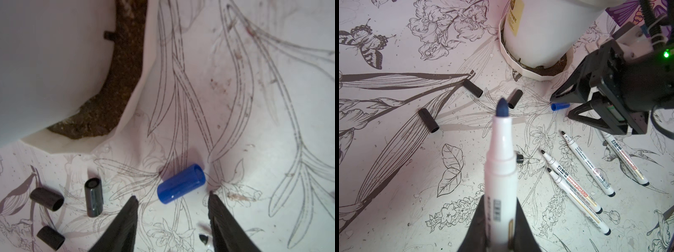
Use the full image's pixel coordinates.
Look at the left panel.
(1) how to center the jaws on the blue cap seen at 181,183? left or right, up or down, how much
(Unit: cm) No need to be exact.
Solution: Move the gripper 1 cm to the right and 1 cm up.
